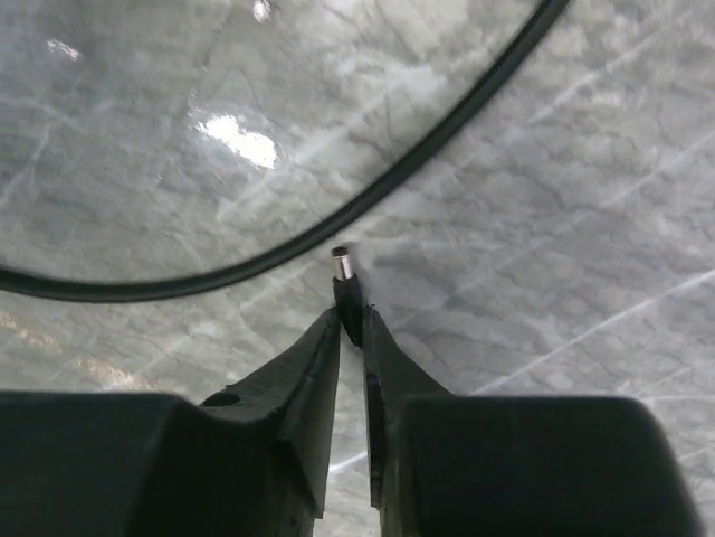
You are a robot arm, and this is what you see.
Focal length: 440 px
Report the depth value at the spot at 687,405.
1: 76 millimeters
2: 160 millimeters
2
Report the depth value at the spot at 370,24.
1: 55 millimeters
2: 113 millimeters
2
Report the depth value at the spot at 379,237.
1: 30 millimeters
2: 138 millimeters
3: 14 millimeters
4: 64 millimeters
2
Report the depth value at the spot at 143,319.
1: 297 millimeters
2: 155 millimeters
2
Report the depth value at the spot at 536,49.
1: 114 millimeters
2: 241 millimeters
1
